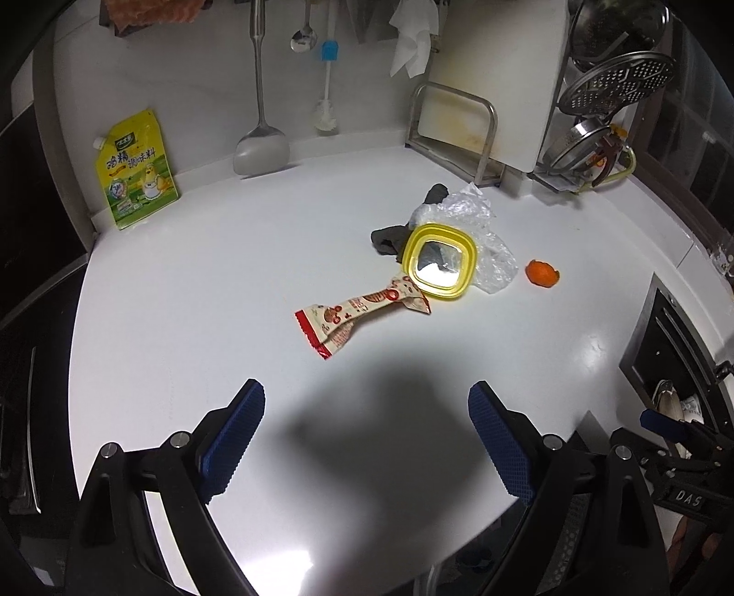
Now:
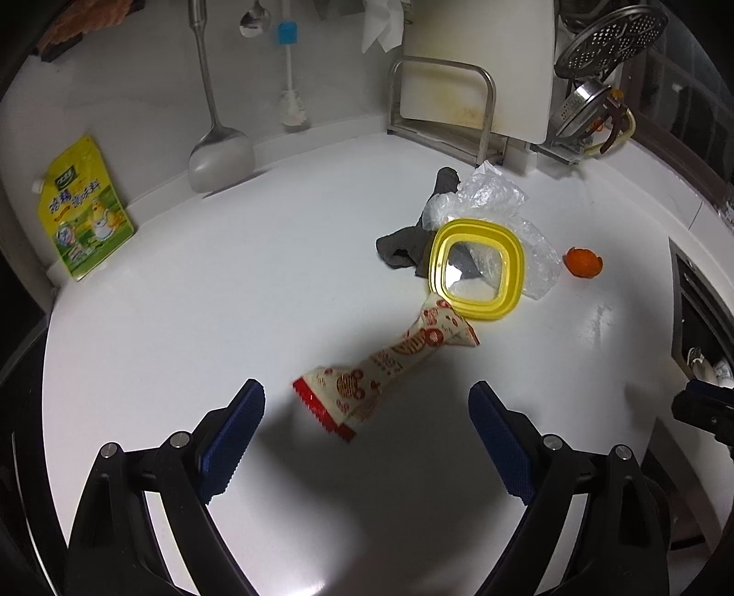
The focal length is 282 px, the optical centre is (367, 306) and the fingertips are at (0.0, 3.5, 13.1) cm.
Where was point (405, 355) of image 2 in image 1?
[371, 302]
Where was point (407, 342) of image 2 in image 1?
[374, 294]
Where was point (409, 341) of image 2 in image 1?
[376, 294]
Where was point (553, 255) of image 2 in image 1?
[511, 262]
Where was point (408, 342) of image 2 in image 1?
[375, 295]
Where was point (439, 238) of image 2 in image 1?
[415, 235]
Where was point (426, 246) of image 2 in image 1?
[406, 241]
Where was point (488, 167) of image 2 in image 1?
[472, 187]
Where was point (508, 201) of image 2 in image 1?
[475, 215]
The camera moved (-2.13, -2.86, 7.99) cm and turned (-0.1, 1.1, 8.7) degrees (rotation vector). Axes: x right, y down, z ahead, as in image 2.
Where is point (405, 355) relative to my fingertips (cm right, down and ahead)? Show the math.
Match in image 1: (371, 302)
Lens distortion: small
With the camera's turn undone = (371, 302) rotated by (0.1, -1.1, -8.7) degrees = (365, 301)
Shift in y = 301 - 355 = -54 px
Pixels from centre = 301 - 306 = -5 px
Depth = (focal length * move down - pixels from centre * move ahead) / shift = (282 * (-2.86) - (-5) * 7.99) / (-54) = (-806.52 - (-39.95)) / (-54) = -766.57 / (-54) = 14.2 cm
Right of the camera = (x - centre x) * depth / focal length = (405 - 367) * 14.2 / 282 = 1.9 cm
Down from the camera = (y - centre y) * depth / focal length = (355 - 306) * 14.2 / 282 = 2.5 cm
Offset = (right, down, depth) - fingertips = (1.9, 2.5, 14.2) - (0.0, 3.5, 13.1) = (1.9, -1.0, 1.1) cm
Would closing now pinch that exact spot? maybe
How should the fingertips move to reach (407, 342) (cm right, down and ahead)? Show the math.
Match in image 1: (374, 294)
Lens distortion: small
With the camera's turn undone = (374, 294) rotated by (0.1, -1.1, -8.7) degrees = (367, 293)
Shift in y = 293 - 342 = -49 px
Pixels from centre = 293 - 306 = -13 px
Depth = (focal length * move down - pixels from centre * move ahead) / shift = (282 * (-2.86) - (-13) * 7.99) / (-49) = (-806.52 - (-103.87)) / (-49) = -702.65 / (-49) = 14.3 cm
Right of the camera = (x - centre x) * depth / focal length = (407 - 367) * 14.3 / 282 = 2.0 cm
Down from the camera = (y - centre y) * depth / focal length = (342 - 306) * 14.3 / 282 = 1.8 cm
Offset = (right, down, depth) - fingertips = (2.0, 1.8, 14.3) - (0.0, 3.5, 13.1) = (2.0, -1.7, 1.2) cm
Would closing now pinch that exact spot? no
